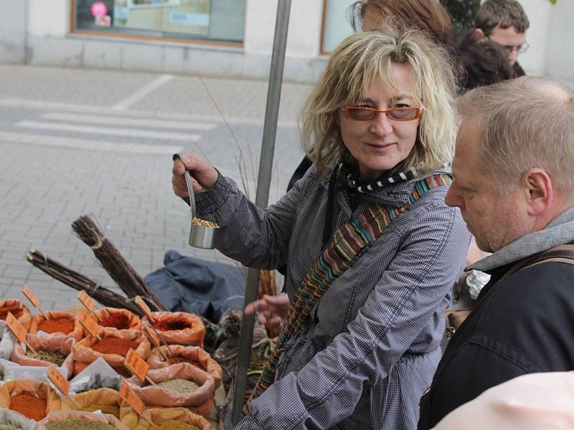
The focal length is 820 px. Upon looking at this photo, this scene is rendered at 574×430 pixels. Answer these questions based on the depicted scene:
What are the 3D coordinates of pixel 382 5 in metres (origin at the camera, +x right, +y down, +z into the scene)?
(0.35, -0.78, 3.07)

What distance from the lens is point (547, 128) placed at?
1.35 m

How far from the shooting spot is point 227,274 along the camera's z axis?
14.9ft

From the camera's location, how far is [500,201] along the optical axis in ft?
4.64

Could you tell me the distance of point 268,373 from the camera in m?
2.36

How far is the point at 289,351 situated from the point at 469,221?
816mm

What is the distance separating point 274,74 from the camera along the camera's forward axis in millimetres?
2701

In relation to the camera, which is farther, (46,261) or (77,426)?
(46,261)

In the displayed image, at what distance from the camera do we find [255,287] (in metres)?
2.93

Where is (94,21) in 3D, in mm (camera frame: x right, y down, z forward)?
(-3276, -3300, 13992)

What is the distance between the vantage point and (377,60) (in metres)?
2.00

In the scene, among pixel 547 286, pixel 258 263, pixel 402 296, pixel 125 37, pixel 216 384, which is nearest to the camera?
pixel 547 286

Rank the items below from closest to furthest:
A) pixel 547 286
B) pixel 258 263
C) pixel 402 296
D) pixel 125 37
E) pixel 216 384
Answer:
pixel 547 286 → pixel 402 296 → pixel 258 263 → pixel 216 384 → pixel 125 37

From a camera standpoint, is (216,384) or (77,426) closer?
(77,426)

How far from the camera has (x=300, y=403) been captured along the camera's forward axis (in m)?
1.80

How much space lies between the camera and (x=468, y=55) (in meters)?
3.24

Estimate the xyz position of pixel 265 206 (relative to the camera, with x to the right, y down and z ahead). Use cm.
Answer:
(-8, -3, 282)

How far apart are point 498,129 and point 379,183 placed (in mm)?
652

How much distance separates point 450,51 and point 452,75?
100 cm

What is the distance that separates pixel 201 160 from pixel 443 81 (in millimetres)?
687

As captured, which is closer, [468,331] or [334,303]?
[468,331]

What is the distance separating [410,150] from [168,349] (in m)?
1.70

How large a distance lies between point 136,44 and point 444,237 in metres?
12.6
